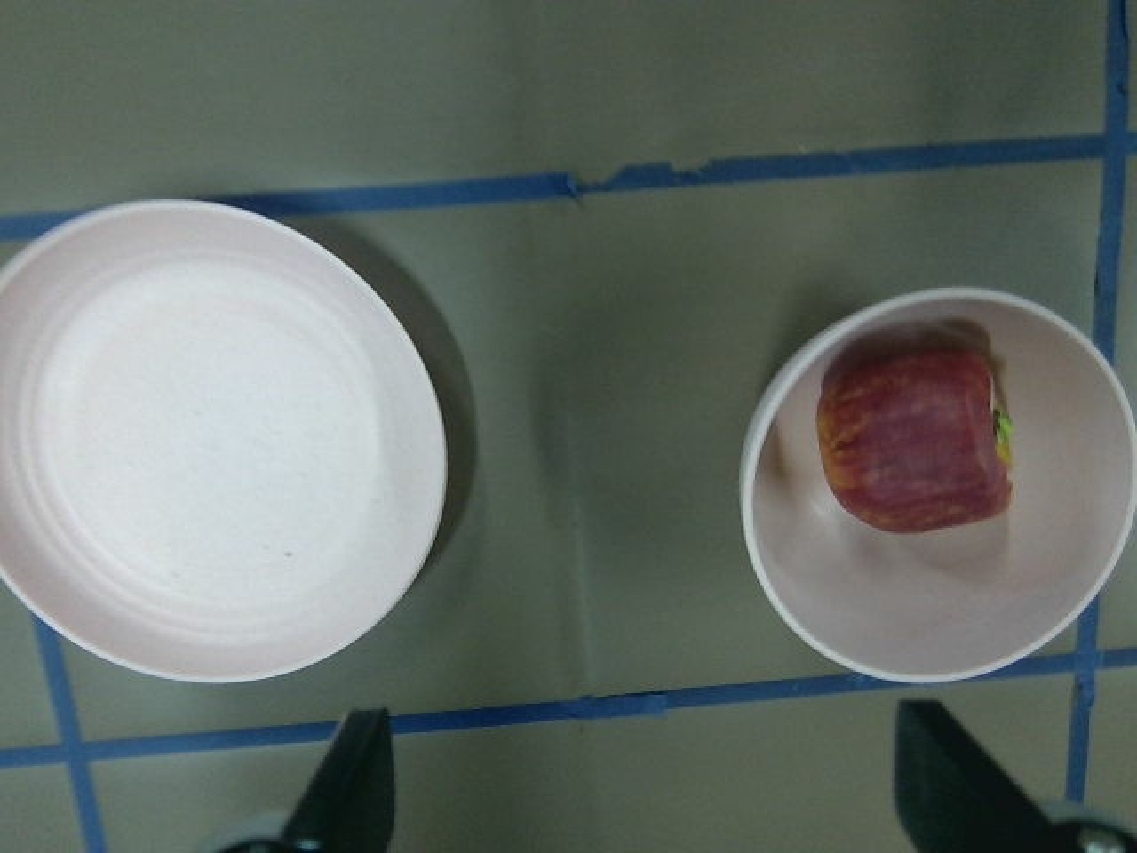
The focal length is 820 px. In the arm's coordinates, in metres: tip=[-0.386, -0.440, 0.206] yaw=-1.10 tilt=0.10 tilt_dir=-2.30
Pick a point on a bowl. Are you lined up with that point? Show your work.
Bowl: pixel (937, 605)
Going straight down, the gripper lands at: (584, 467)
Offset right in the picture ≈ 0.150 m
Offset up in the picture ≈ -0.056 m
Picture right, in the arm's axes = (cos(yaw), sin(yaw)) = (cos(-1.10), sin(-1.10)) = (0.454, -0.891)
Picture up, in the arm's axes = (-sin(yaw), cos(yaw)) = (0.891, 0.454)
Move = offset right × picture right + offset up × picture up = 0.150 × (0.454, -0.891) + (-0.056) × (0.891, 0.454) = (0.018, -0.159) m
Target = tip + move = (-0.386, -0.440) + (0.018, -0.159) = (-0.368, -0.599) m
Length of the move = √(0.018² + (-0.159)²) = 0.160 m
Lined up (within 0.02 m)? 0.160 ≥ 0.02, so no
